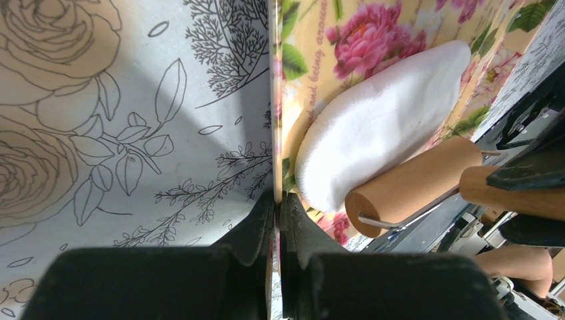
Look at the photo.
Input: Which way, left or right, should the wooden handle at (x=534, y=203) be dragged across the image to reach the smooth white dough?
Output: Left
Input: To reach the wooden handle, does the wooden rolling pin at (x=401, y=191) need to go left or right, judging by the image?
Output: Right
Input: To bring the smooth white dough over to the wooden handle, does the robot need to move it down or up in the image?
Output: Down
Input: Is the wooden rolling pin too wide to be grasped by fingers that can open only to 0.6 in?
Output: Yes
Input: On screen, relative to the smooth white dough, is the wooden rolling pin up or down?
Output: Down
